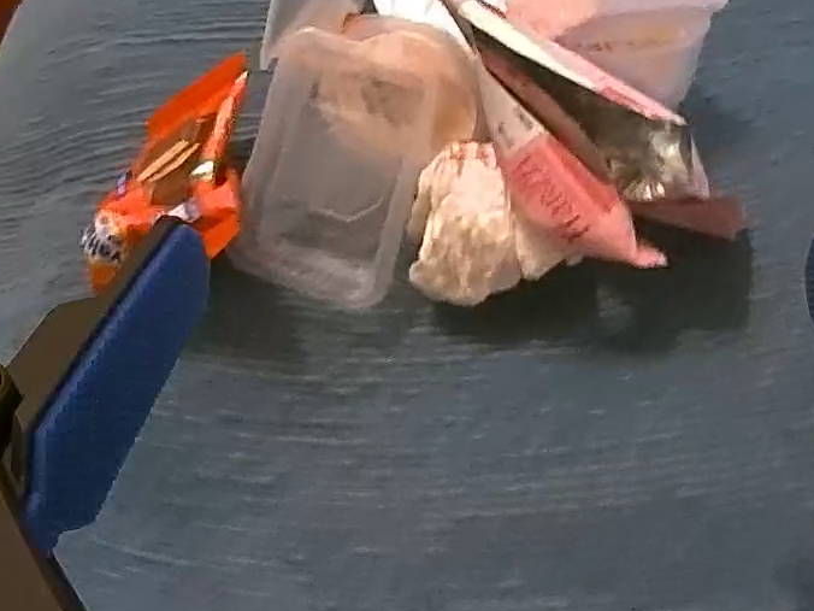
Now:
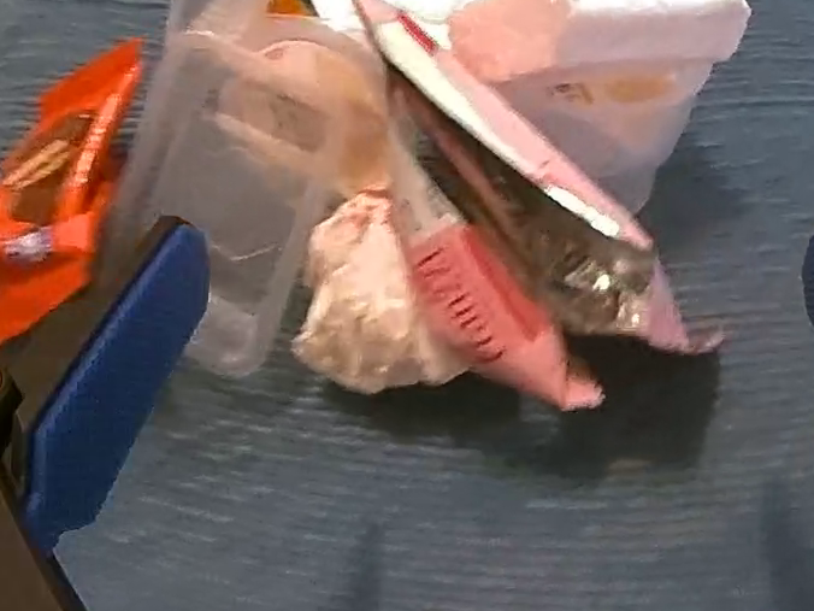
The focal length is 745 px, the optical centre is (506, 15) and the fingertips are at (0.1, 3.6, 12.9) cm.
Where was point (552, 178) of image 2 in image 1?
[610, 89]
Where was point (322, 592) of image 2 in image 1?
[448, 486]
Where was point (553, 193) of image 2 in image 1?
[613, 98]
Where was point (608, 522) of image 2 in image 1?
[683, 382]
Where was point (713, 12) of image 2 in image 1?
out of view
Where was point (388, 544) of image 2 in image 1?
[503, 432]
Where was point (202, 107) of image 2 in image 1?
[308, 98]
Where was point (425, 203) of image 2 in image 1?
[517, 120]
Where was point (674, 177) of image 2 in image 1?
[693, 110]
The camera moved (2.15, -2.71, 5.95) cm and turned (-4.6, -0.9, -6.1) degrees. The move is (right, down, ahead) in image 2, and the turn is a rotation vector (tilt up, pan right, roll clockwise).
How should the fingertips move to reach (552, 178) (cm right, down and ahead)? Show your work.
Match in image 1: (610, 89)
Lens distortion: small
With the camera's turn undone = (610, 89) rotated by (4.6, 0.9, 6.1) degrees = (616, 40)
Parallax in y = 40 - 178 = -138 px
Pixels from centre = 40 - 15 = 25 px
Depth = (focal length * move down - pixels from centre * move ahead) / parallax = (745 * (-2.71) - 25 * 5.95) / (-138) = (-2018.95 - 148.75) / (-138) = -2167.7 / (-138) = 15.7 cm
Right of the camera = (x - centre x) * depth / focal length = (552 - 506) * 15.7 / 745 = 1.0 cm
Down from the camera = (y - centre y) * depth / focal length = (178 - 15) * 15.7 / 745 = 3.4 cm
Offset = (right, down, depth) - fingertips = (1.0, 3.4, 15.7) - (0.1, 3.6, 12.9) = (0.9, -0.2, 2.8) cm
Is that point where the fingertips would close? no
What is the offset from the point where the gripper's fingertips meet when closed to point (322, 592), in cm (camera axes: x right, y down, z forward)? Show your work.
Match in image 1: (448, 486)
Lens distortion: too large to triangulate
Depth: about 15.1 cm
Right of the camera: about -5.0 cm
Down from the camera: about 15.5 cm
Offset = (right, down, depth) - fingertips = (-5.0, 15.5, 15.1) - (0.1, 3.6, 12.9) = (-5.1, 11.9, 2.2) cm
Is that point where the fingertips would close? no
